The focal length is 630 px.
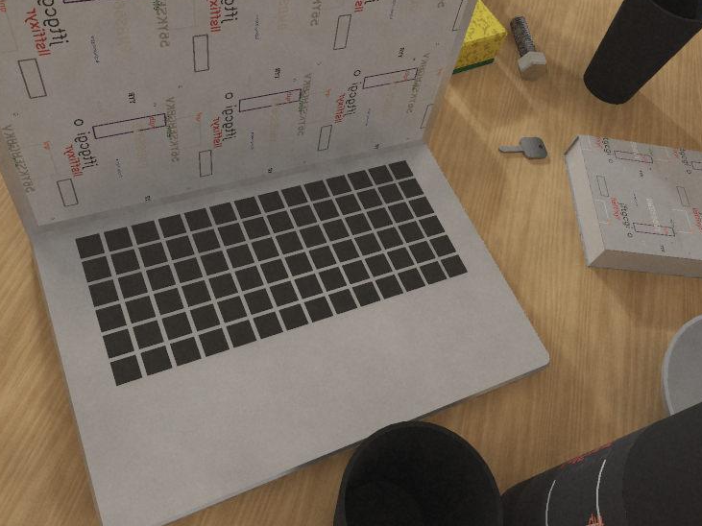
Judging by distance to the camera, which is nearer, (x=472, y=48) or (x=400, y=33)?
(x=400, y=33)

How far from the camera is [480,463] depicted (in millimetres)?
338

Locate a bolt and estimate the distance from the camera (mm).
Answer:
[526, 51], 623 mm

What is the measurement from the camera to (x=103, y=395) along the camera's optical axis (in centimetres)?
38.9

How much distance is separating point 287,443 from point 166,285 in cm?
13.5

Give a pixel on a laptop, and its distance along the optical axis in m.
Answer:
(239,217), 0.472 m

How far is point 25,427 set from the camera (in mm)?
383

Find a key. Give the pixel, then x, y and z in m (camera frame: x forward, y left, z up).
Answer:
(527,148), at (0.579, -0.161, 0.104)

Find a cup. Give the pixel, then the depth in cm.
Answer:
(647, 33), 55.9 cm

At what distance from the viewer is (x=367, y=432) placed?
1.351 feet

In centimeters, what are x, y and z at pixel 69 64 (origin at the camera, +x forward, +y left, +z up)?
(34.3, 15.3, 10.8)

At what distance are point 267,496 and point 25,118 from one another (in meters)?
0.26

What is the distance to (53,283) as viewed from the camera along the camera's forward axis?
418 millimetres

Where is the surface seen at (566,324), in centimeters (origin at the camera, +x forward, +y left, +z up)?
(49.8, -16.8, -4.8)

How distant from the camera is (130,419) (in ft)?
1.26

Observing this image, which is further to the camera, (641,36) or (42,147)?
(641,36)

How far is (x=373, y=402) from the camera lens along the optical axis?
42.2 centimetres

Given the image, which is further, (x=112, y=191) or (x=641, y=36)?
(x=641, y=36)

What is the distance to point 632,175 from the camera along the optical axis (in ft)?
1.82

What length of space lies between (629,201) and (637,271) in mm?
60

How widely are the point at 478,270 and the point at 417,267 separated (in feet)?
0.16
